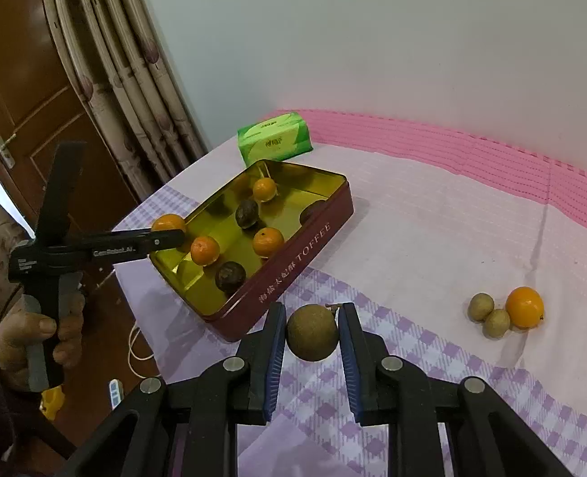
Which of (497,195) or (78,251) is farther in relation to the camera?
(497,195)

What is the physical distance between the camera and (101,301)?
3.946ft

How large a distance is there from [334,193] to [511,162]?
1.034ft

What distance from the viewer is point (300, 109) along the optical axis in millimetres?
712

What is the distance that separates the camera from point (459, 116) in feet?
1.369

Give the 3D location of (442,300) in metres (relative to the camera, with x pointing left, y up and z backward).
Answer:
(-0.142, -0.060, -0.234)

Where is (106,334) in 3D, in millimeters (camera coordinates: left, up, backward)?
(890, -447, -1037)

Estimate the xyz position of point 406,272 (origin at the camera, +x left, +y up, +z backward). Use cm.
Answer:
(-11.7, -3.5, -27.0)

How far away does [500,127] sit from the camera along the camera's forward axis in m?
0.364

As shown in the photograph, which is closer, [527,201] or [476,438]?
[476,438]

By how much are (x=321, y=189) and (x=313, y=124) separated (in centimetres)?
29.6

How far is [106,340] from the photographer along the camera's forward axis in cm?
101.4

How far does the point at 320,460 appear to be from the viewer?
16.4 cm

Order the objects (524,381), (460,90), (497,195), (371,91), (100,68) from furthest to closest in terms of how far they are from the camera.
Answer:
(100,68) → (371,91) → (460,90) → (497,195) → (524,381)

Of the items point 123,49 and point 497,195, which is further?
point 123,49

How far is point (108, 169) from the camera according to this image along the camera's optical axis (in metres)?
1.116

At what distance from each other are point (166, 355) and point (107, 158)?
120.4cm

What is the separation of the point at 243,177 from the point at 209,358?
0.897ft

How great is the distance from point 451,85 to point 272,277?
1.480 feet

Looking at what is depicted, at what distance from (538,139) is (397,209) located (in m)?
0.317

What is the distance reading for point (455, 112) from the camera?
1.371ft

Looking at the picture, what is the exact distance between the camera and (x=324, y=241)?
1.071 ft

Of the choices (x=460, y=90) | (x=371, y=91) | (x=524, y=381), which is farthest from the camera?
(x=371, y=91)
